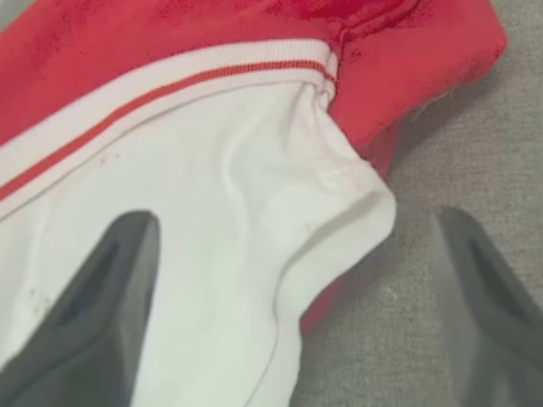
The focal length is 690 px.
Is the camera more than 0.09 m away from pixel 74,174?
yes
Is the camera more than 0.083 m away from the garment at 212,51?
yes
Is the camera more than 0.09 m away from pixel 198,347?
yes
Is the camera more than 0.4 m away from pixel 266,320?
no
Is the camera more than 0.08 m away from pixel 214,259?
yes
Is the camera more than 0.07 m away from pixel 330,209?
yes
How far back from the lens is pixel 205,86 in metres?
approx. 0.190 m
